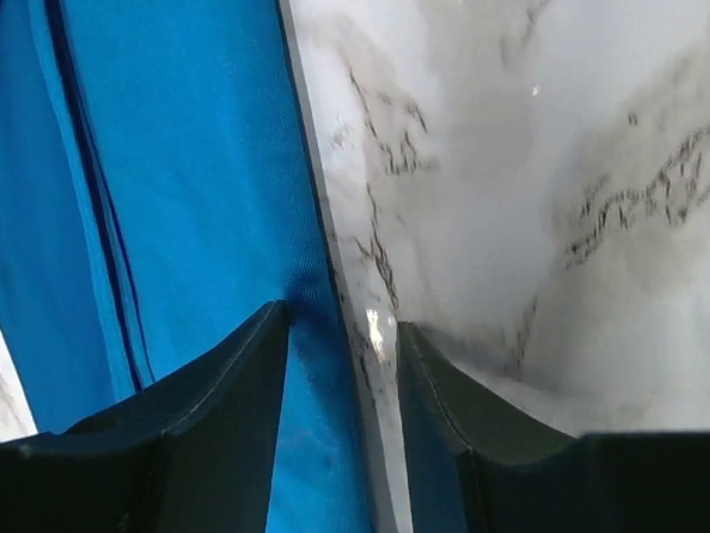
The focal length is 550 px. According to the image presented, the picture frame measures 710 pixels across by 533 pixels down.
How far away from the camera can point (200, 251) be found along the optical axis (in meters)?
0.171

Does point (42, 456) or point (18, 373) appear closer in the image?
point (42, 456)

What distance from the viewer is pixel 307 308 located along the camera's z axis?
0.160 meters

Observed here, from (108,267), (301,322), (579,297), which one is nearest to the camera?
(579,297)

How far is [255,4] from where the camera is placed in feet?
0.448

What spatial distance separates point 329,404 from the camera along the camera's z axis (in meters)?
0.167

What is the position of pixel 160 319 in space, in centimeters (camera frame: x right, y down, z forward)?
(-6.7, 1.9, 19.2)

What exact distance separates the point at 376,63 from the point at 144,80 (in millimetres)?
70

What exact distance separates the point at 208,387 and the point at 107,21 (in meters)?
0.118

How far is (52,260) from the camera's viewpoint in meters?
0.207

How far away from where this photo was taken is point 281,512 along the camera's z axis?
0.617 ft

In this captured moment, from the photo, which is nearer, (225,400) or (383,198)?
(225,400)

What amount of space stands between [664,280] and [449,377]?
0.057 meters

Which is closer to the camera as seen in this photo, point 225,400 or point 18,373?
point 225,400

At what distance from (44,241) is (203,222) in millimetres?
81

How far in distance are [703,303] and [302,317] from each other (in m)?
0.101

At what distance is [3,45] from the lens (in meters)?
0.181

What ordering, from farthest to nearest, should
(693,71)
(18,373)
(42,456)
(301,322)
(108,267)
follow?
(18,373)
(108,267)
(301,322)
(693,71)
(42,456)

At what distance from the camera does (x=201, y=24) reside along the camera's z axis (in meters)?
0.142

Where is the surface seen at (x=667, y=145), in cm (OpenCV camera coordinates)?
(6.4, -2.5, 11.1)

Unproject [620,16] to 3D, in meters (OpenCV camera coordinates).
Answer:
(0.053, -0.050, 0.107)

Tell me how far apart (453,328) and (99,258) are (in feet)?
0.402

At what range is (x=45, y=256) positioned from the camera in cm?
20.9
